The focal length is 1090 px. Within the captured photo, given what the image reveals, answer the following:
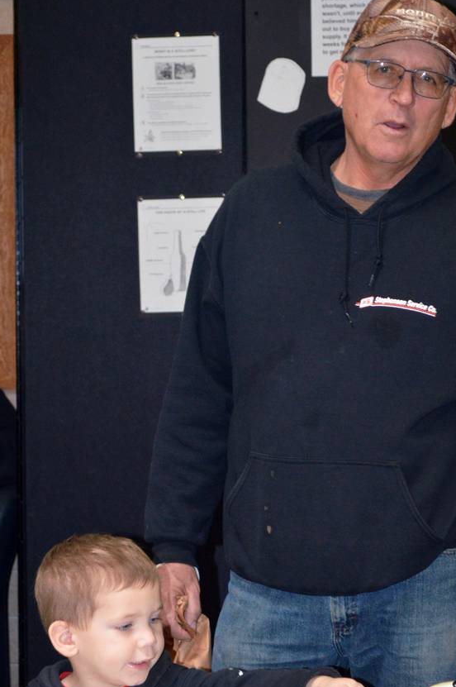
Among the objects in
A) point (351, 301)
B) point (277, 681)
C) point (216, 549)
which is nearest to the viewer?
point (277, 681)

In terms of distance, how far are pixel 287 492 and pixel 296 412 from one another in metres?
0.13

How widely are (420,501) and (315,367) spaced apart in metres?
0.28

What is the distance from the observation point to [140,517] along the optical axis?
2836mm

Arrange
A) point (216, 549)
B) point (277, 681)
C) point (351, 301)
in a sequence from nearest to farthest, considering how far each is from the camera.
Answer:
point (277, 681)
point (351, 301)
point (216, 549)

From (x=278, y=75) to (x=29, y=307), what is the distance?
869mm

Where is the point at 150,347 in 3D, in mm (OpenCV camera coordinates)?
(-201, 11, 2853)

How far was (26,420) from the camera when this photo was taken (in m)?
2.85

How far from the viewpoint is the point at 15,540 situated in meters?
3.13

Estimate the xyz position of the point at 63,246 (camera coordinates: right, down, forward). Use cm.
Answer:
(-43, -25, 285)

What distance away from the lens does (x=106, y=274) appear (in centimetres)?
285

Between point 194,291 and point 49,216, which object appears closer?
point 194,291

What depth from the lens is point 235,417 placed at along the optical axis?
1.96 m

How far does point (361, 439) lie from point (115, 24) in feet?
5.00

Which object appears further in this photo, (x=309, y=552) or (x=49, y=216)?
(x=49, y=216)

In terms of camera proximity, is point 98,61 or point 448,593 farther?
point 98,61

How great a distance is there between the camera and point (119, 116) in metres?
2.84

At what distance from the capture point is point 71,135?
9.32 feet

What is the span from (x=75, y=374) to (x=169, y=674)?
131 cm

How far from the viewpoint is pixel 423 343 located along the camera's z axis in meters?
1.81

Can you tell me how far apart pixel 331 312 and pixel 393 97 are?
14.5 inches

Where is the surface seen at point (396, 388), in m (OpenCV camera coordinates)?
(0.28, 0.07, 1.79)

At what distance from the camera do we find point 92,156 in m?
2.85
